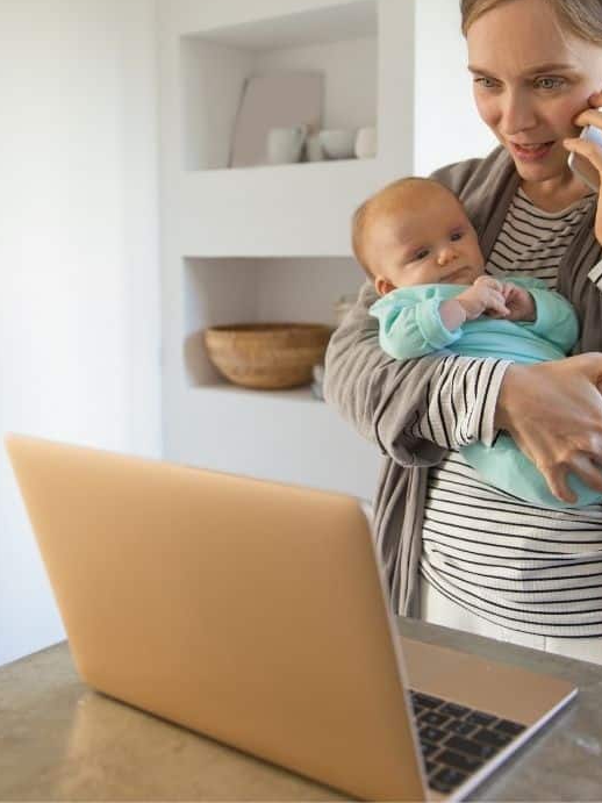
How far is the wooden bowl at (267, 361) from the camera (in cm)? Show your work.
Edge pixels: (202, 337), (330, 337)
True size ≈ 34.1 cm
Size in pixels = 330 - 202 = 128 px
Focal length ≈ 970 px
Distance = focal length × true size / size in pixels = 970 × 34.1 / 128 = 258.4 cm
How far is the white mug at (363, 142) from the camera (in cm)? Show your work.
Edge pixels: (365, 126), (365, 159)
True size ≈ 8.0 cm
Size in pixels = 159 - 126 = 33 px
Distance = focal length × true size / size in pixels = 970 × 8.0 / 33 = 235.2 cm
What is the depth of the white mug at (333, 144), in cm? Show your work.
Edge pixels: (317, 140), (354, 140)
True size ≈ 9.5 cm
Size in pixels = 354 - 317 = 37 px
Distance = focal length × true size / size in pixels = 970 × 9.5 / 37 = 249.1 cm
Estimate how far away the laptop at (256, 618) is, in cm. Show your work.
Edge pixels: (8, 461), (575, 694)
True size ≈ 40.9 cm
Size in pixels = √((575 - 8)² + (694 - 461)²) = 613 px
Distance = focal length × true size / size in pixels = 970 × 40.9 / 613 = 64.7 cm
